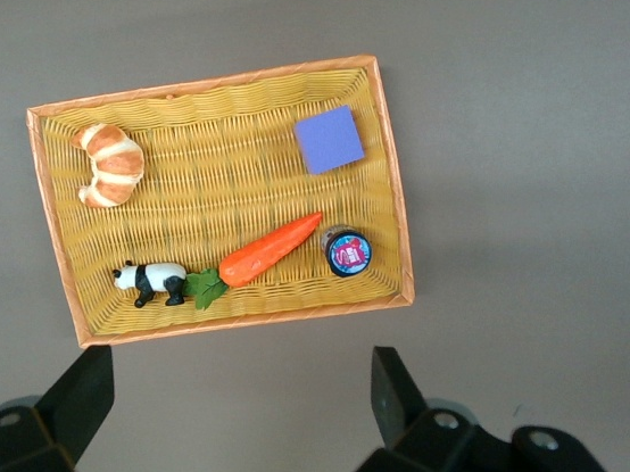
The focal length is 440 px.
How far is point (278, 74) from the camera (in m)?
0.480
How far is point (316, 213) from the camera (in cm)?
53.4
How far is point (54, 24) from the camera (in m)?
0.540
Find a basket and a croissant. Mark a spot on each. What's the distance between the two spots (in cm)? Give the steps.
Basket: pixel (226, 179), depth: about 54.9 cm
Croissant: pixel (118, 162), depth: about 49.9 cm
Difference across the image: about 11.9 cm
Depth difference = 54.9 - 49.9 = 5.0 cm
Total distance = sqrt(difference across the image^2 + depth difference^2) = sqrt(11.9^2 + 5.0^2) = 12.9 cm
